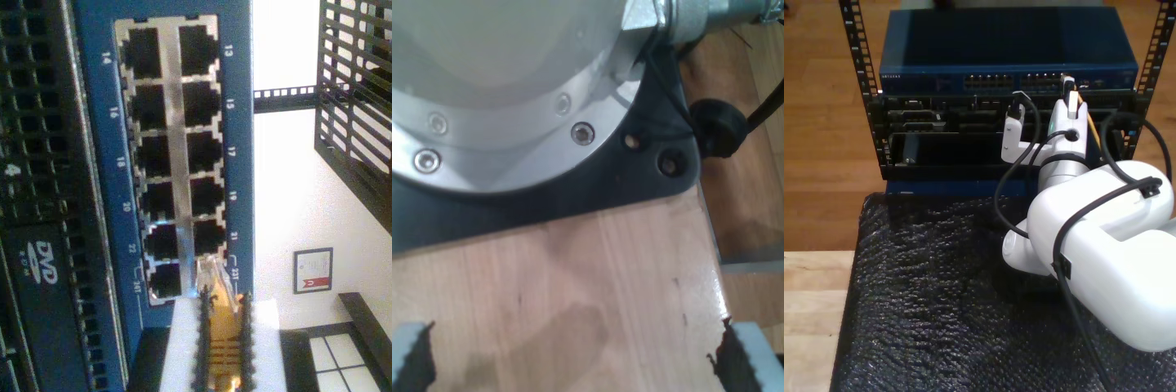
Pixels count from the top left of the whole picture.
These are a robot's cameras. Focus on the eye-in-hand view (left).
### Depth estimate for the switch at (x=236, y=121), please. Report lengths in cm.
14.4 centimeters

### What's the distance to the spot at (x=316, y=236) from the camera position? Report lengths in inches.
161.7 inches

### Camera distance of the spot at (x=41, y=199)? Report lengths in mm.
136 millimeters

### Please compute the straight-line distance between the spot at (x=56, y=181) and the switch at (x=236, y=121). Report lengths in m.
0.050 meters

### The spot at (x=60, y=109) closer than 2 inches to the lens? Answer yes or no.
no

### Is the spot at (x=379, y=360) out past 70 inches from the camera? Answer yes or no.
yes

